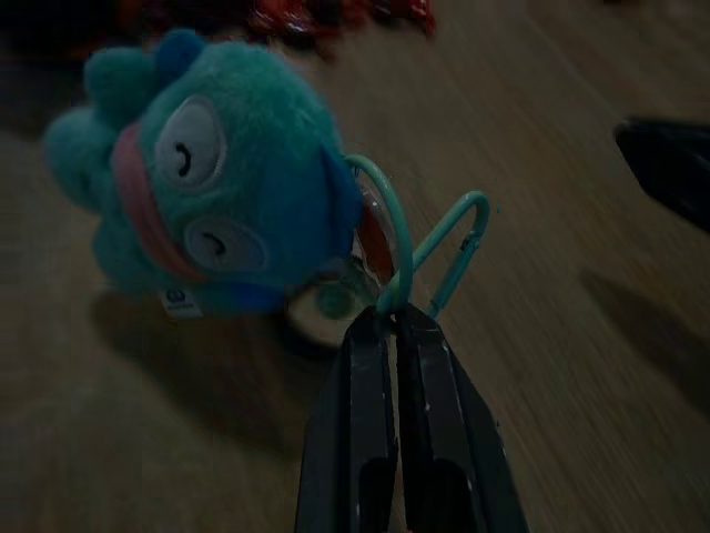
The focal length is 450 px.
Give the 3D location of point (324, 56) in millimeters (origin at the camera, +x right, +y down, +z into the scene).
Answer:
(-19, -130, 278)

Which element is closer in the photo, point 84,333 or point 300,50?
point 84,333

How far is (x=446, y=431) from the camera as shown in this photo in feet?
0.23

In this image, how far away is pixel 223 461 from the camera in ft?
0.49

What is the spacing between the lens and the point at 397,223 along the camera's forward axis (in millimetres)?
101

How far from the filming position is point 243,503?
144 mm

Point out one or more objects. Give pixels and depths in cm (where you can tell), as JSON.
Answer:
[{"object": "teal plush keychain", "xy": [212, 189], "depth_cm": 10.7}, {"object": "teal carabiner", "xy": [427, 261]}]

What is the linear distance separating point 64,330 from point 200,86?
11.0 cm

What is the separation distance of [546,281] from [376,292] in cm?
12.7

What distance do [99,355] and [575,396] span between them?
0.18 meters

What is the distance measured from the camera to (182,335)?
0.557 feet

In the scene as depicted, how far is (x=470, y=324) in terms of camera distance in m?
0.20

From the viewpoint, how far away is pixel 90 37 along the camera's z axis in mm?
223

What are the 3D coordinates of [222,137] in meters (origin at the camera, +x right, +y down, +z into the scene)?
(-0.031, -0.030, 0.104)

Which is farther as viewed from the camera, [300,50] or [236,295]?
[300,50]

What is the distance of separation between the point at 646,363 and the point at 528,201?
3.79 inches

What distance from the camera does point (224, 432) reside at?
154 millimetres

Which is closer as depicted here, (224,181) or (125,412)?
(224,181)
